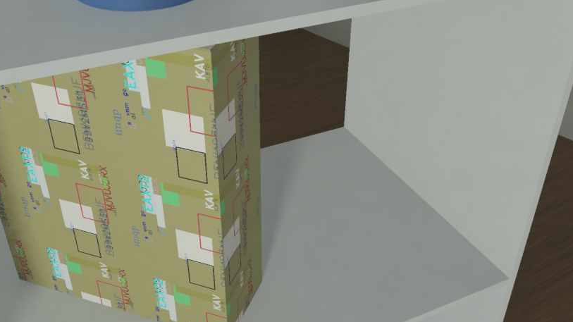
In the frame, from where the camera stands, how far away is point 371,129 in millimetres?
584

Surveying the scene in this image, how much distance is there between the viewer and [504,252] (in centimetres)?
45.9

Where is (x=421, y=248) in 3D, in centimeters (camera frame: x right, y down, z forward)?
(10.1, 6.5, 48.7)

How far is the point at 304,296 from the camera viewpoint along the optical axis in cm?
44.5

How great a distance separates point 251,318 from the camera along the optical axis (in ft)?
1.407

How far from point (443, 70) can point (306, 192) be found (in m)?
0.151

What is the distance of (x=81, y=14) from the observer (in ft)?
0.875

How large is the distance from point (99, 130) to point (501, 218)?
27.6 centimetres

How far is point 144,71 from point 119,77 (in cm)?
1.6

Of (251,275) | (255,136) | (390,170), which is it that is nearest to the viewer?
(255,136)

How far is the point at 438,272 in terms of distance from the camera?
0.466 m

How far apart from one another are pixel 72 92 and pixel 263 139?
263.1 cm

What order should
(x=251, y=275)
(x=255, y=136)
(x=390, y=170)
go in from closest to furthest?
(x=255, y=136)
(x=251, y=275)
(x=390, y=170)

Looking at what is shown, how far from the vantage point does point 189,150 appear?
1.097ft

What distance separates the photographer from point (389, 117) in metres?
0.552

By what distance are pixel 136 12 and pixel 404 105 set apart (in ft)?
0.991

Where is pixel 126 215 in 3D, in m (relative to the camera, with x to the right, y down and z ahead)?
(-0.093, 0.032, 0.379)

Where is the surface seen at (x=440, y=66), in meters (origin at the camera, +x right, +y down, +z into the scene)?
(0.111, -0.068, 0.473)

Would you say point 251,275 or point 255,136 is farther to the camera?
point 251,275

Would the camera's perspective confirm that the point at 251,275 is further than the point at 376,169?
No

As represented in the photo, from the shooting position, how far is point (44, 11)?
26.9cm

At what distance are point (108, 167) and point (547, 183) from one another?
2.641 m
